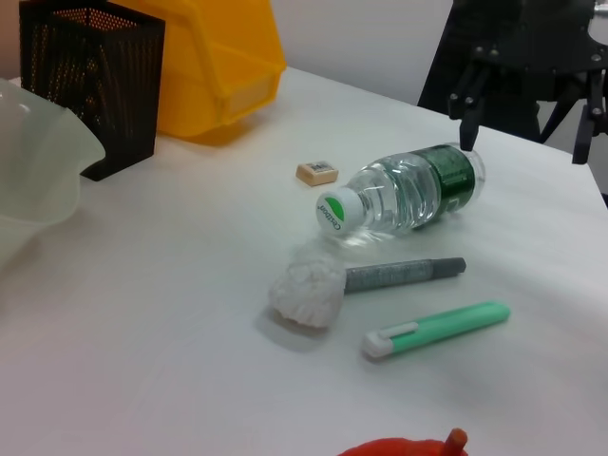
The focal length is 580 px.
Operator: What's the spatial distance between the point at x=214, y=19 and the green knife at x=434, y=330 in cm?
Robot: 39.9
Operator: What's the spatial distance between the eraser at x=315, y=173 and the paper ball at x=308, y=290 in cm?
Robot: 19.4
Operator: What's the spatial distance between the point at x=61, y=443 and the bottle at x=409, y=188 in cm?
Robot: 28.5
Operator: What's the spatial distance between the grey pen at x=403, y=275 and the pen holder at x=92, y=81 in cm?
Robot: 24.7
Operator: What's the spatial distance between the point at x=23, y=17 and the point at x=554, y=235 in cm?
Robot: 46.5
Operator: What's the spatial distance between the point at x=350, y=125 and the point at x=385, y=179 in cm?
Robot: 25.6
